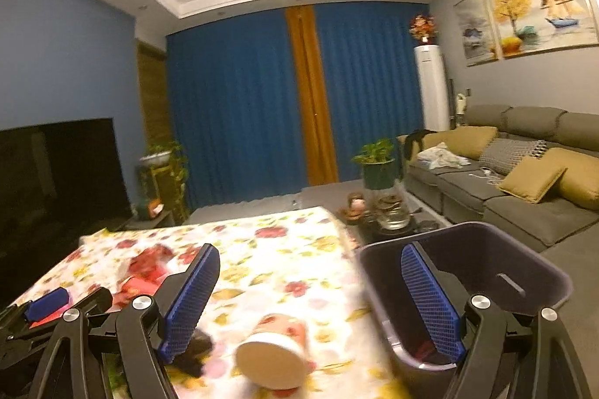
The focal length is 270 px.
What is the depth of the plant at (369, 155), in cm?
159.5
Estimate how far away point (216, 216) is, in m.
3.00
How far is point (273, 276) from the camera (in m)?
0.42
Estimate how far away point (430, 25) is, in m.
2.83
